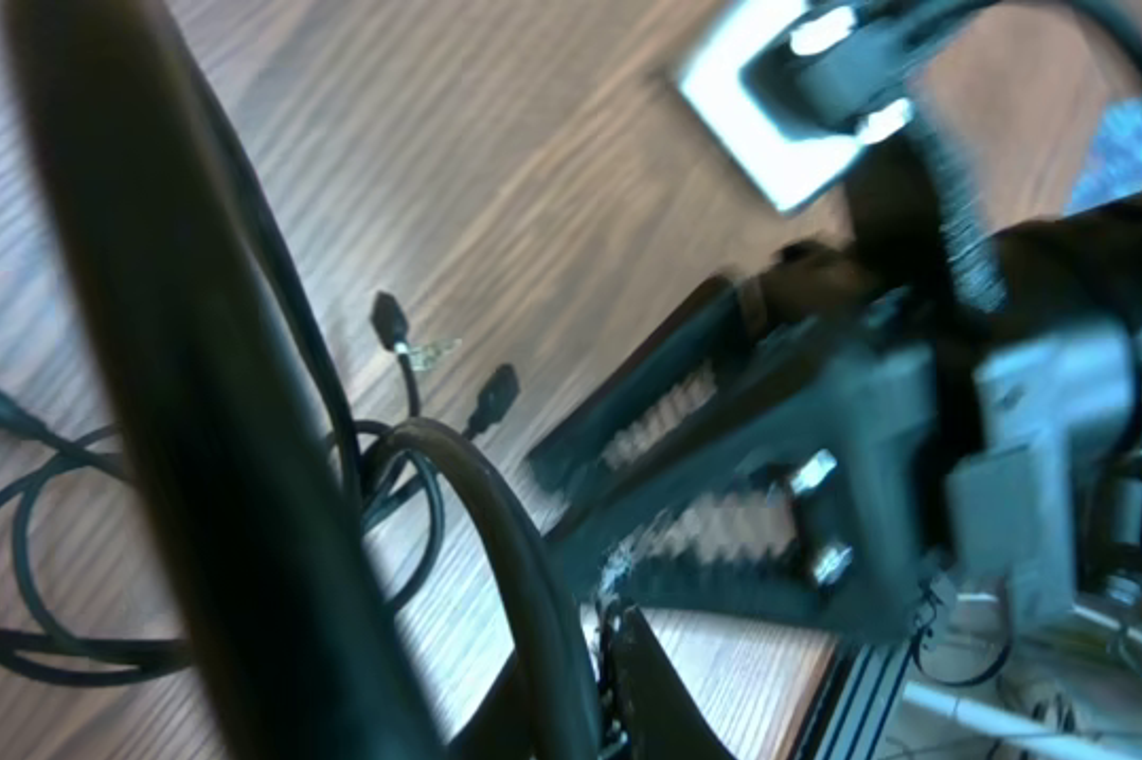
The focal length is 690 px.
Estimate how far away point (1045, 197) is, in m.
0.66
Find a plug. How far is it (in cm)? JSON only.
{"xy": [388, 316], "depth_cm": 32.1}
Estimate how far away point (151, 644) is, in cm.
26.6
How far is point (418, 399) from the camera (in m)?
0.33
